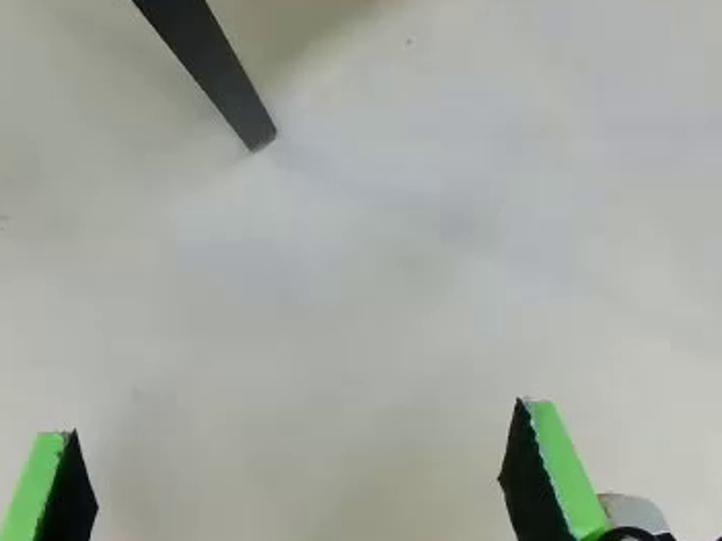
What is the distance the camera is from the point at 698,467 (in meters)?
0.238

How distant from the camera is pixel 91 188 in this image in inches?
9.44

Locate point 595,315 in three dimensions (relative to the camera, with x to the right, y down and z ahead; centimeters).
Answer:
(7.8, 1.6, 24.0)

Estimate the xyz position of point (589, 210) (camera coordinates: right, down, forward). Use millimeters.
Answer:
(77, -19, 241)

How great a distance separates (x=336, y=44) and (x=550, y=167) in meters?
0.083

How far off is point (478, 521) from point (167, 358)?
11.6cm

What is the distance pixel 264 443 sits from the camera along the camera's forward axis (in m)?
0.237

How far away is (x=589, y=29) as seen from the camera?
24.4 cm

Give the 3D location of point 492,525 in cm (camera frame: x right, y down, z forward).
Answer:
(4.5, 8.4, 23.6)

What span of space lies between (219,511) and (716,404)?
0.173m

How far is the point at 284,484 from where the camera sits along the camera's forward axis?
236 millimetres

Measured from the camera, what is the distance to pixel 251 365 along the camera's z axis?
0.238m

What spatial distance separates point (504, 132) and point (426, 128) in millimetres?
26

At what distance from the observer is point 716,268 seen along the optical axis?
9.48 inches

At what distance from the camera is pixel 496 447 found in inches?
9.34

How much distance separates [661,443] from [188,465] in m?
0.159

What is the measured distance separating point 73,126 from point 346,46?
0.323 ft

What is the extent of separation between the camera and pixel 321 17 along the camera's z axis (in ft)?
0.799
